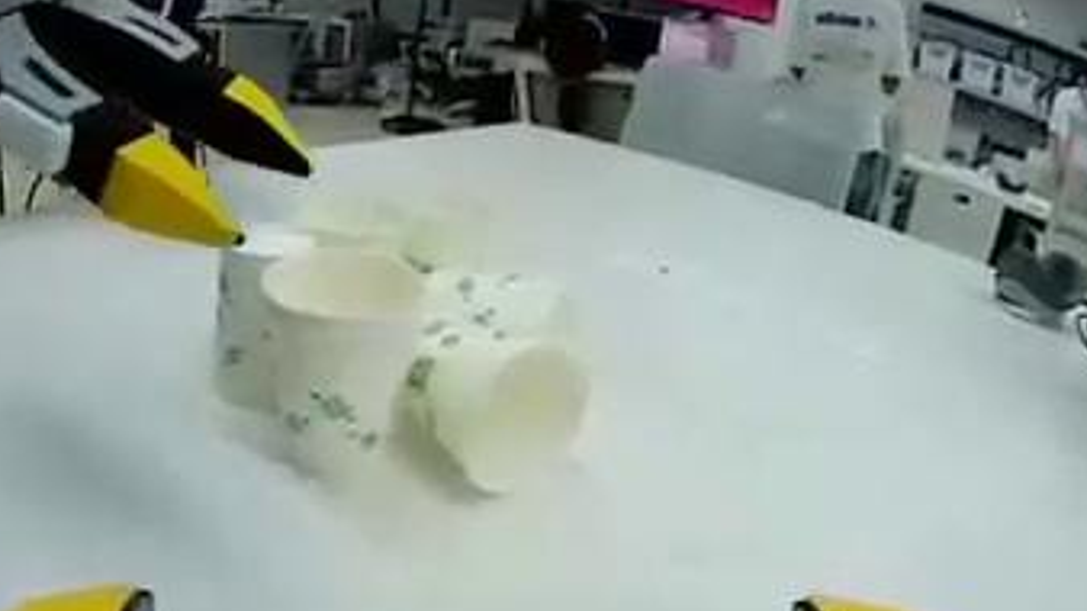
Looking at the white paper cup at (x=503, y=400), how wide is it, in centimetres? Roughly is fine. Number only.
8
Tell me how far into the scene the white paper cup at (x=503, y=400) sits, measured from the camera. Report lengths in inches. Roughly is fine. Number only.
12
